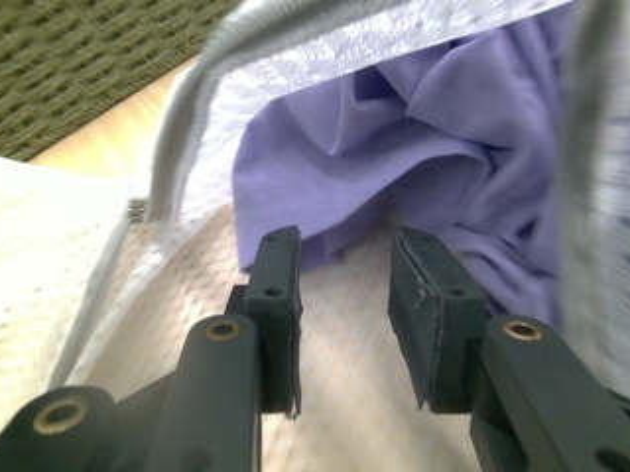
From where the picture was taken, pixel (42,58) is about 24.0 centimetres away.
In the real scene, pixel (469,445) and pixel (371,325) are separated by 4.5 centimetres, point to point.
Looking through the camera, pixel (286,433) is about 13.2 centimetres away.
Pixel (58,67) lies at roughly 24.5 centimetres from the camera.
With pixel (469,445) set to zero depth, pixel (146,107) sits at 14.4 centimetres.
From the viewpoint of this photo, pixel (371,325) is 14.4 centimetres away.
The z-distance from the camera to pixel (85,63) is 25.1 centimetres.
